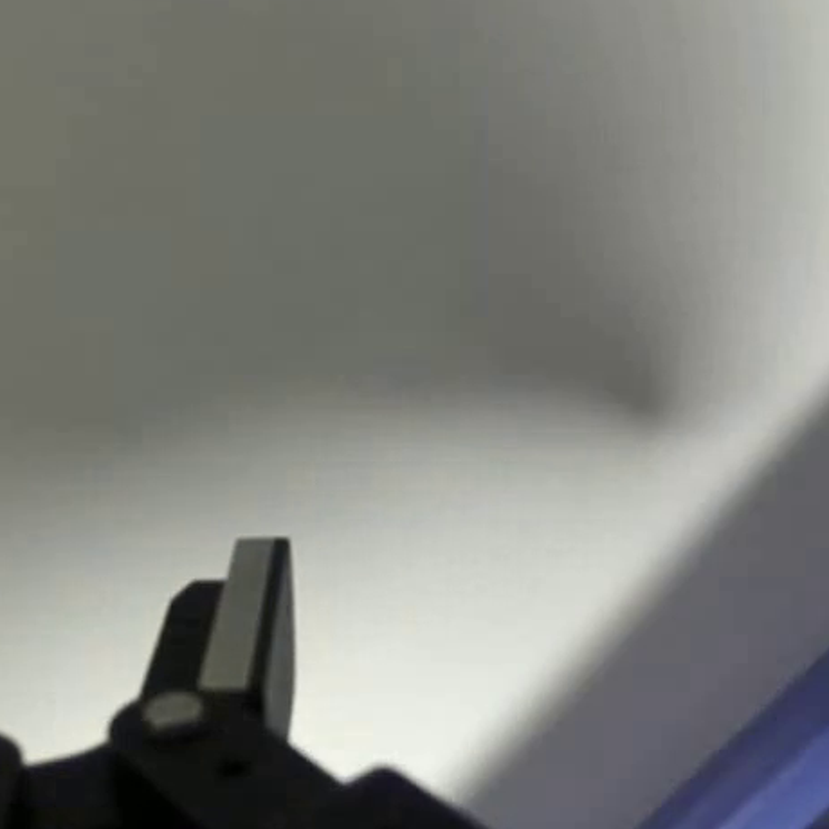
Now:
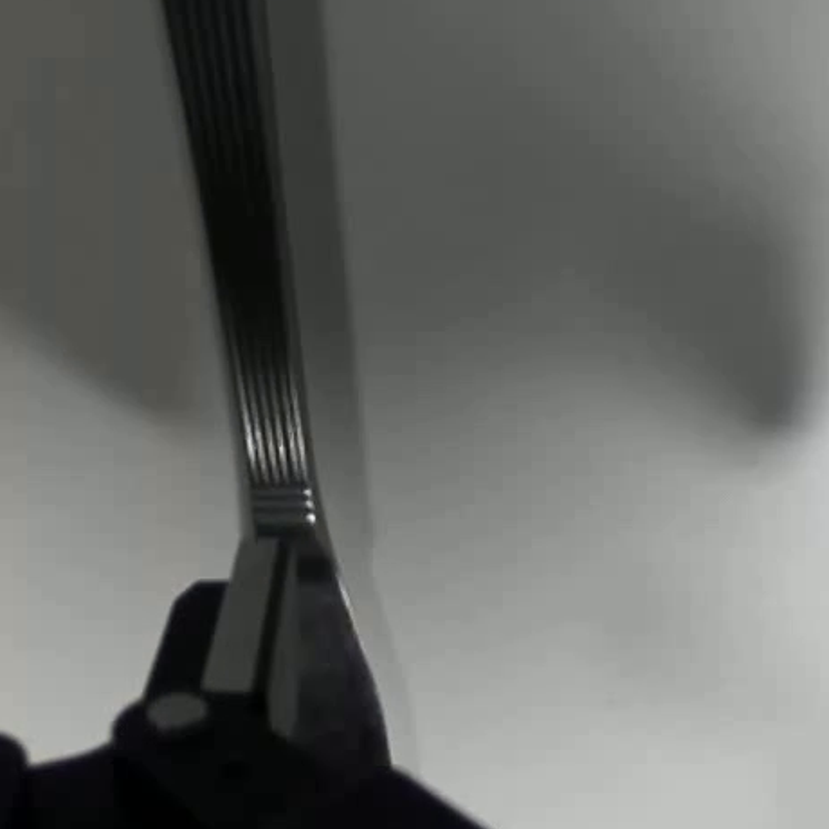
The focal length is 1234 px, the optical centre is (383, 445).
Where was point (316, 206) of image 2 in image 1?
out of view
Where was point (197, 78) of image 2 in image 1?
out of view
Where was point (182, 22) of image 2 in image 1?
out of view
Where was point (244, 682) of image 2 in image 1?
on the gripper
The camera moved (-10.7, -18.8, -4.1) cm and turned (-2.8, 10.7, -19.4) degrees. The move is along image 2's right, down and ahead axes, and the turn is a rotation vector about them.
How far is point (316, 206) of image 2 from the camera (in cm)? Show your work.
In image 1: out of view, so can't triangulate
Depth ≈ 17.7 cm
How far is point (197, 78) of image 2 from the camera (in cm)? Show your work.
In image 1: out of view, so can't triangulate
Depth ≈ 16.7 cm
